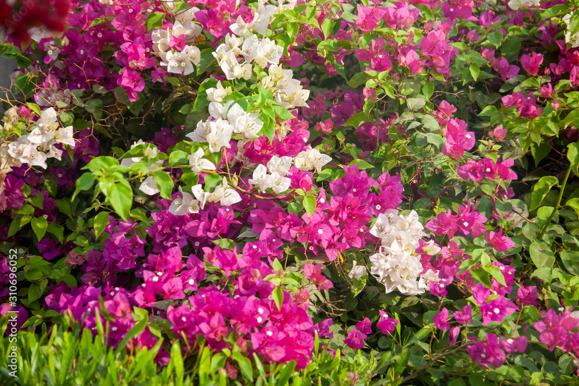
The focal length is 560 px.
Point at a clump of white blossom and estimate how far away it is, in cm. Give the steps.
Position in the image: (399, 253)
Edge pixels: (392, 209), (406, 294)
Size in pixels = √((406 - 392)² + (294 - 209)²) = 86 px
Actual size ≈ 16.1 cm
Distance = focal length · actual size / size in pixels = 560 · 16.1 / 86 = 104.8 cm
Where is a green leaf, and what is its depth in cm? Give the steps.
Position in the image: (121, 198)
Edge pixels: (119, 181), (123, 219)
Size in pixels = √((123 - 119)² + (219 - 181)²) = 38 px
Actual size ≈ 5.5 cm
Distance = focal length · actual size / size in pixels = 560 · 5.5 / 38 = 81.1 cm
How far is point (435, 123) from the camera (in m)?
1.17
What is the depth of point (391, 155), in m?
1.21
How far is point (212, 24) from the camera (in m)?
1.14
